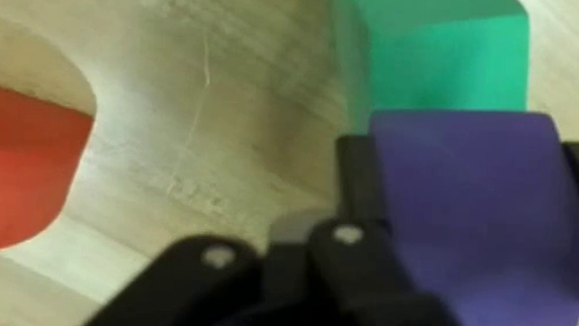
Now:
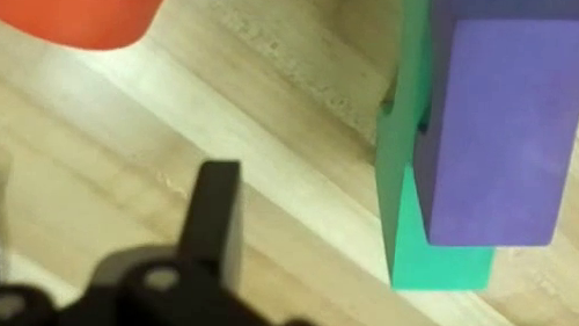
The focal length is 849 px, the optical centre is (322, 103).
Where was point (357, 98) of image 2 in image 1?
hidden
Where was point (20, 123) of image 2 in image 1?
out of view
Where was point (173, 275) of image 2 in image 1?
on the gripper
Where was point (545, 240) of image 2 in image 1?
out of view
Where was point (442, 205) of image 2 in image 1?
out of view
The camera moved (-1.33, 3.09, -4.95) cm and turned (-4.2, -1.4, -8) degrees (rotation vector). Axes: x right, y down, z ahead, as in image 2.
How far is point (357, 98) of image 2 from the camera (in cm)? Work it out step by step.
Match in image 1: hidden, so can't triangulate
Depth ≈ 36.1 cm
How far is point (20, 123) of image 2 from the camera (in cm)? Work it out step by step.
Match in image 1: out of view, so can't triangulate
Depth ≈ 36.4 cm
